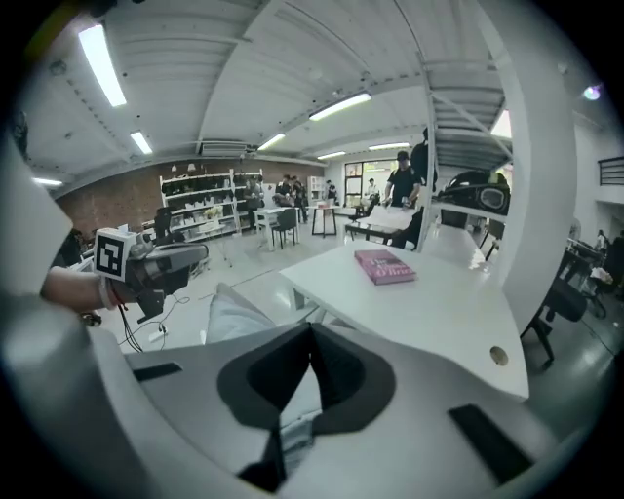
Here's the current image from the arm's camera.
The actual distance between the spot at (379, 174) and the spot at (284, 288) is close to 507 cm.
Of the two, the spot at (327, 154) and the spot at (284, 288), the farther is the spot at (327, 154).
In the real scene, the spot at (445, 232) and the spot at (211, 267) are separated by 381 cm, point to point.
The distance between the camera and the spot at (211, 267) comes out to 233 cm.
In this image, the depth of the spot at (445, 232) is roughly 168 cm.
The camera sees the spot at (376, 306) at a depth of 39 cm.
